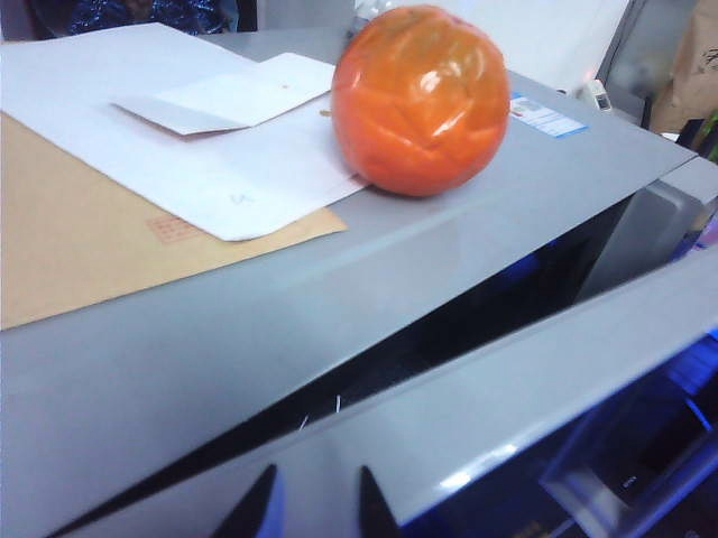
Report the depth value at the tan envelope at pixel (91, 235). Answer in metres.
I'd estimate 0.171 metres.
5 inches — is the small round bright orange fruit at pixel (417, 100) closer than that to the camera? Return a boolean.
false
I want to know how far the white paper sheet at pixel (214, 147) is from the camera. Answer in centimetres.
The camera is 23.2 centimetres from the white paper sheet at pixel (214, 147).
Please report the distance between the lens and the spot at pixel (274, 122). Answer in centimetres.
Around 26.3 centimetres.
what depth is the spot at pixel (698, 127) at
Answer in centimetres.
Close to 54.0 centimetres.
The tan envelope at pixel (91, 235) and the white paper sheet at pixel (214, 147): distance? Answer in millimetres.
The distance is about 78 millimetres.
